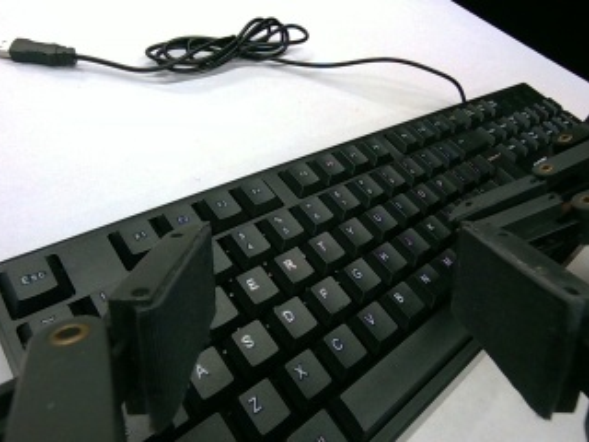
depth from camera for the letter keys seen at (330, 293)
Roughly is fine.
163 mm
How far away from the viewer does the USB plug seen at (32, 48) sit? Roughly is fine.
244 mm
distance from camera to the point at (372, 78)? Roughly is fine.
342 mm
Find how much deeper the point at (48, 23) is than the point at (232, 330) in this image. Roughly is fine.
132 mm
